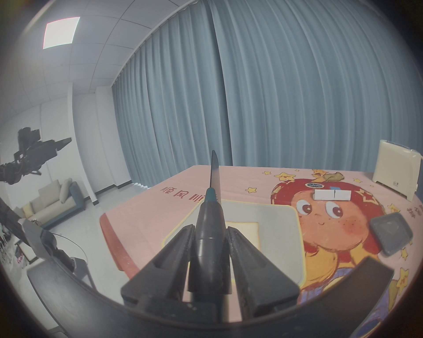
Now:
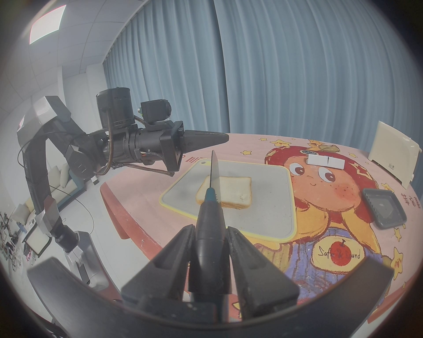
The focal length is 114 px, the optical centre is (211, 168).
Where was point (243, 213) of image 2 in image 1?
hidden
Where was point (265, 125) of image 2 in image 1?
[267, 157]
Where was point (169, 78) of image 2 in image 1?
[173, 107]
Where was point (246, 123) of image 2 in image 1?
[248, 155]
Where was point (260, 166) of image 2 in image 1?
[267, 206]
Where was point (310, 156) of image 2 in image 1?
[316, 190]
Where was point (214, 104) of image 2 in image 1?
[216, 134]
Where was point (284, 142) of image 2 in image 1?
[288, 175]
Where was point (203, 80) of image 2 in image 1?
[205, 111]
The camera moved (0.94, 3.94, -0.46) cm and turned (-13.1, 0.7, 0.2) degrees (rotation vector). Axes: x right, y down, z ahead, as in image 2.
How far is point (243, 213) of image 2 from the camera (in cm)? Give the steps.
Same point in image 1: hidden, so can't triangulate
Estimated depth ≈ 17.2 cm
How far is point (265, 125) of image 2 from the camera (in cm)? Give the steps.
Same point in image 1: (267, 157)
Lens distortion: too large to triangulate
Estimated depth ≈ 92.1 cm
